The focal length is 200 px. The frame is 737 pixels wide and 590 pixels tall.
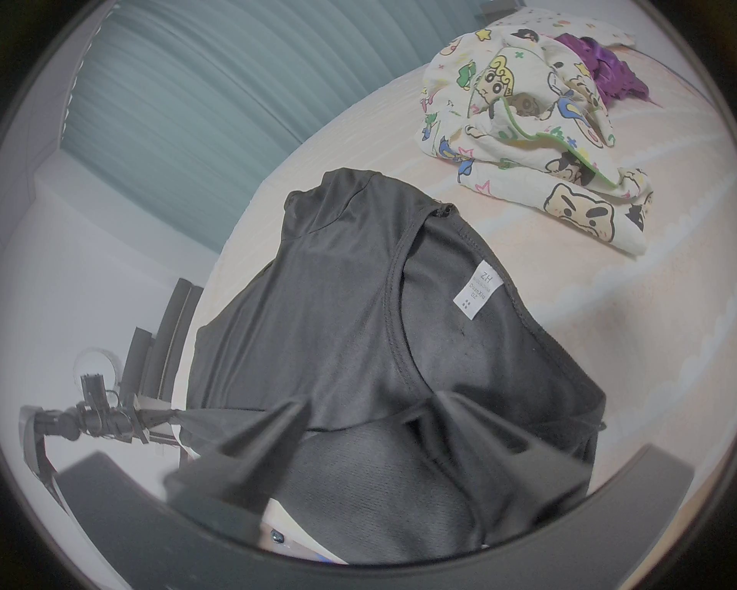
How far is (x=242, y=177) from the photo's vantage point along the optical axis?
4.530ft

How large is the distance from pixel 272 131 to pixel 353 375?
1.708 meters

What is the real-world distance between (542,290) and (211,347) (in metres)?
0.497

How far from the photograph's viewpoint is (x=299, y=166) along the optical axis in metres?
0.633

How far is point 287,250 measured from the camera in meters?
0.281

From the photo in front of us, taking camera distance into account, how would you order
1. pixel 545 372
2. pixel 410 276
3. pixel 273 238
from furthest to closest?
pixel 273 238
pixel 410 276
pixel 545 372

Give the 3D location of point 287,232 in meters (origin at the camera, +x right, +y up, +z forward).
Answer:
(-0.127, 0.097, 0.292)

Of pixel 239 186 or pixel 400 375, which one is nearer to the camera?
pixel 400 375

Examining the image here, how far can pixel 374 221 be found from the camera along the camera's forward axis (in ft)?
0.661

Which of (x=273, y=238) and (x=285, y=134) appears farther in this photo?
(x=285, y=134)

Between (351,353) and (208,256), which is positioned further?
(208,256)

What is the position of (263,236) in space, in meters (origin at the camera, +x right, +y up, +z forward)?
(-0.259, 0.145, 0.447)

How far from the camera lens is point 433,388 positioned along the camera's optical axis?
109 millimetres

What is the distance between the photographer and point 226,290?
0.454m

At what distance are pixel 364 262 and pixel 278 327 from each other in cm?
13.2

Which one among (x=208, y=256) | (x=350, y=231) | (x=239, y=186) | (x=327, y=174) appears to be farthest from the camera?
(x=208, y=256)

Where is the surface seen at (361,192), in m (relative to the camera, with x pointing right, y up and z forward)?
(-0.009, 0.131, 0.238)

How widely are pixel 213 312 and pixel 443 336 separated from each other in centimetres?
58.1

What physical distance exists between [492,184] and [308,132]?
1571 mm

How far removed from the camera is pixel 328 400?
0.143 meters

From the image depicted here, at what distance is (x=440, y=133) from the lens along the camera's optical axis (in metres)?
0.164

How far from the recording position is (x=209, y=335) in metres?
0.371

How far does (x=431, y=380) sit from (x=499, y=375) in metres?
0.039
